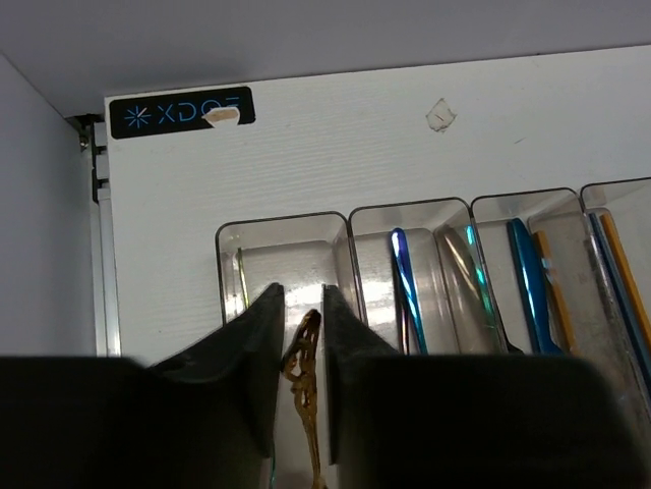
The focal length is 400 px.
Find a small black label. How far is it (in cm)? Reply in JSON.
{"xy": [175, 112], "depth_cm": 31.4}
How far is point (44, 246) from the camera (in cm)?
26.5
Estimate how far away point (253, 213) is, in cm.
30.1
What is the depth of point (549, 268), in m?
0.305
